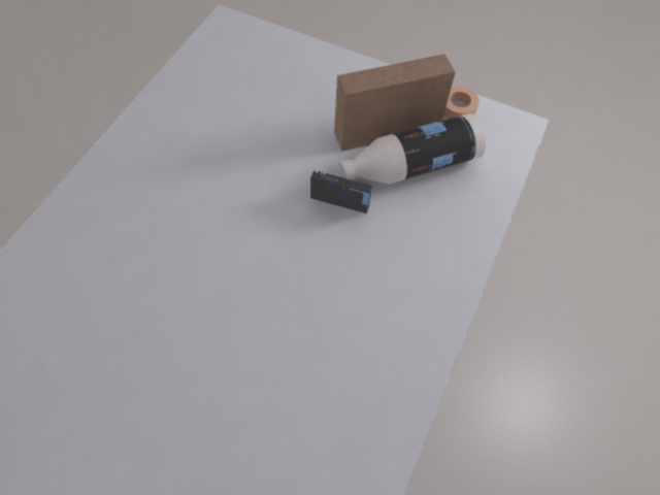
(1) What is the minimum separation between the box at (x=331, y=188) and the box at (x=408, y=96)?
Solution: roughly 7.8cm
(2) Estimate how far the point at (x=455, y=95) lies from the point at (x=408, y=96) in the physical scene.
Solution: roughly 13.6cm
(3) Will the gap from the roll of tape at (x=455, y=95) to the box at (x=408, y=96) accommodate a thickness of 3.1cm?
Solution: no
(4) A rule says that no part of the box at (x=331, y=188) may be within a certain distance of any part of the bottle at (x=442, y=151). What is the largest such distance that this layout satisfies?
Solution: roughly 0.7cm
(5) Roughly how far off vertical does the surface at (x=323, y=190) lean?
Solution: roughly 0°
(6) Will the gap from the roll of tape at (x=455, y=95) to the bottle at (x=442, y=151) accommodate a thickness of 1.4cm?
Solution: yes
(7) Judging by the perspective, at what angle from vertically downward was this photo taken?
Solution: roughly 31°
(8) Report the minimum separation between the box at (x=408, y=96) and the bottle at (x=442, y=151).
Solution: roughly 1.8cm
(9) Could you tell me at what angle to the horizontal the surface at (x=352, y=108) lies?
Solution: roughly 90°
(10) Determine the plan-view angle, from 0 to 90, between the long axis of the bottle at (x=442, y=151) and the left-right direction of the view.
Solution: roughly 21°
